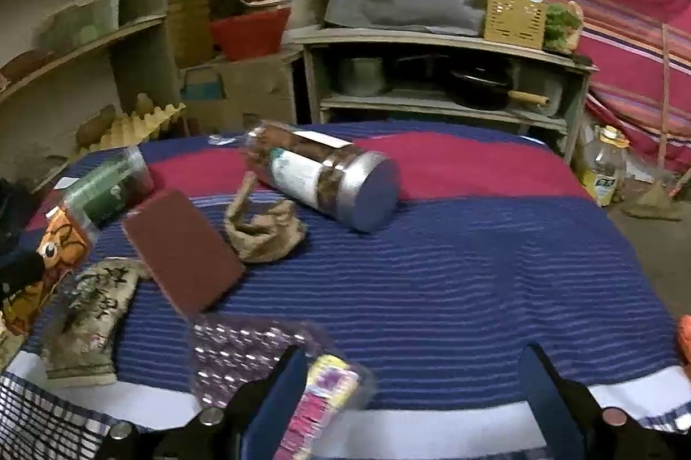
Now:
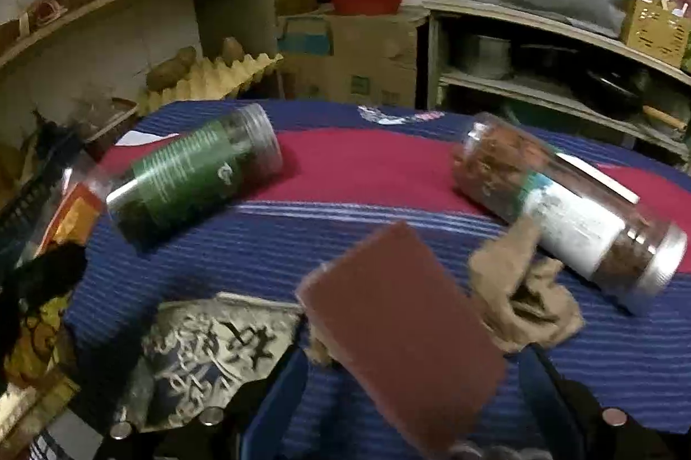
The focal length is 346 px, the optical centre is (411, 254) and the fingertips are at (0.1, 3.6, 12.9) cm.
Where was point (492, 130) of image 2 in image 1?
[266, 129]
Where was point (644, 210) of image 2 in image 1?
[345, 151]
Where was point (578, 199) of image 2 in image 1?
[297, 157]
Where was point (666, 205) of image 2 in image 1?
[432, 153]
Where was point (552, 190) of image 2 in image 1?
[284, 155]
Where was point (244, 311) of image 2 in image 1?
[116, 262]
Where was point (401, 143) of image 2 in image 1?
[226, 156]
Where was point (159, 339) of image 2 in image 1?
[74, 287]
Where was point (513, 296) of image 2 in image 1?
[233, 218]
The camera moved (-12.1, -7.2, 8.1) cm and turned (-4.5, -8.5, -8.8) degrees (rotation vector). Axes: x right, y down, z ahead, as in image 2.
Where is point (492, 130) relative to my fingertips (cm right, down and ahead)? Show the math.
Match in image 1: (266, 129)
Lens distortion: too large to triangulate
Estimated depth: about 20.0 cm
Right of the camera: about 5.0 cm
Down from the camera: about -7.7 cm
From the fingertips = (right, down, depth) - fingertips = (5.0, -7.7, 20.0) - (0.1, 3.6, 12.9) = (4.9, -11.3, 7.1) cm
Would the fingertips close on that exact spot? no
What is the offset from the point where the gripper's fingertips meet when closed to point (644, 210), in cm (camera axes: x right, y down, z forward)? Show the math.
Match in image 1: (345, 151)
Lens distortion: too large to triangulate
Estimated depth: about 15.0 cm
Right of the camera: about 12.2 cm
Down from the camera: about -2.3 cm
From the fingertips = (right, down, depth) - fingertips = (12.2, -2.3, 15.0) - (0.1, 3.6, 12.9) = (12.1, -5.9, 2.1) cm
Would the fingertips close on that exact spot? no
